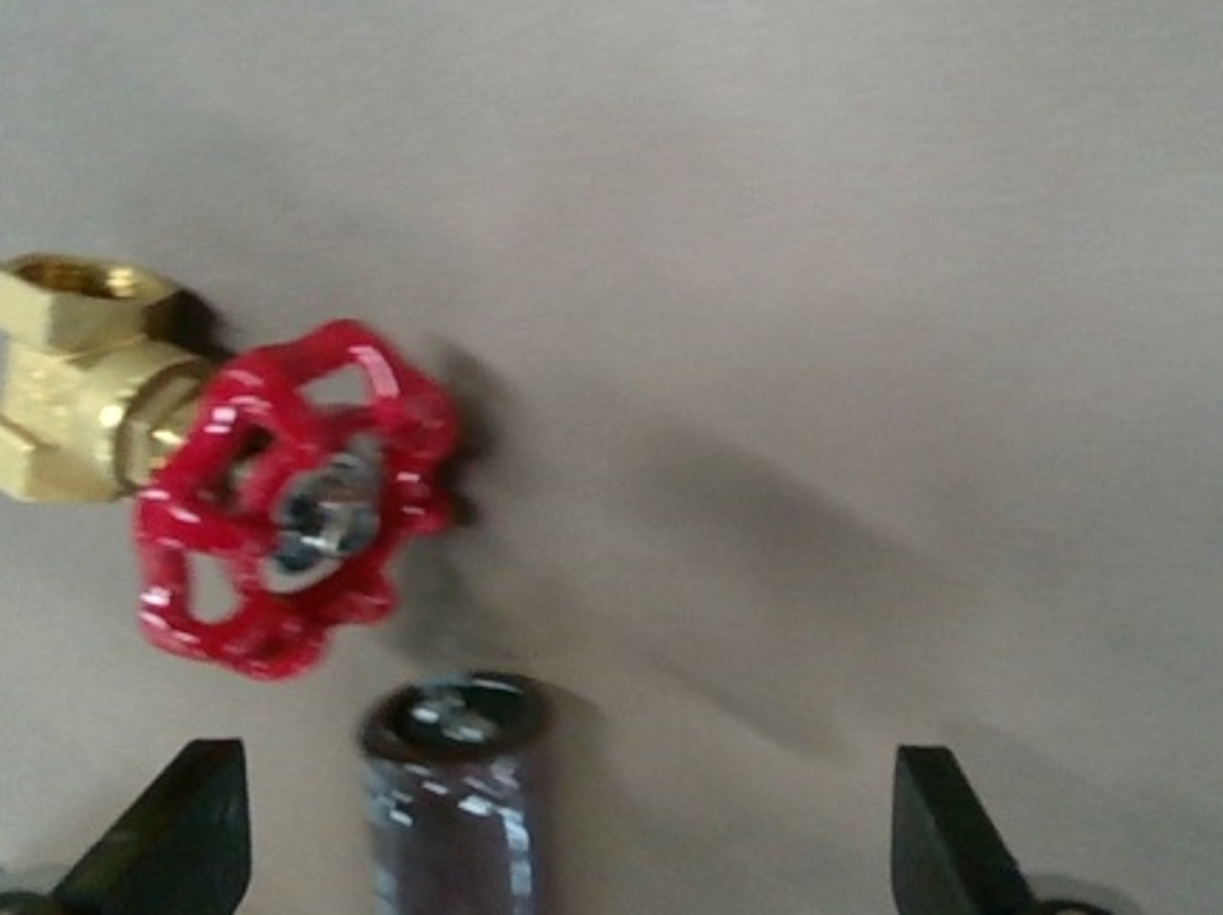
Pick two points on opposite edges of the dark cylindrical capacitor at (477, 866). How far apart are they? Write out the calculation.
True size ≈ 2.6 cm
Opposite edges: (376, 872), (548, 862)
Apparent size = √((548 - 376)² + (872 - 862)²) = 172 px
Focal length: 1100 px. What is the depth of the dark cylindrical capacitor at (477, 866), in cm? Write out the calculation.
Distance from the camera = focal length · true size / apparent size = 1100 · 2.6 / 172 = 16.6 cm
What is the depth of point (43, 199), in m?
0.181
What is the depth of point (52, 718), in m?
0.205
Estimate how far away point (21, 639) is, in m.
0.202
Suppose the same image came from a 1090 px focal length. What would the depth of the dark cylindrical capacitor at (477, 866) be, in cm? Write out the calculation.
Distance from the camera = focal length · true size / apparent size = 1090 · 2.6 / 172 = 16.5 cm
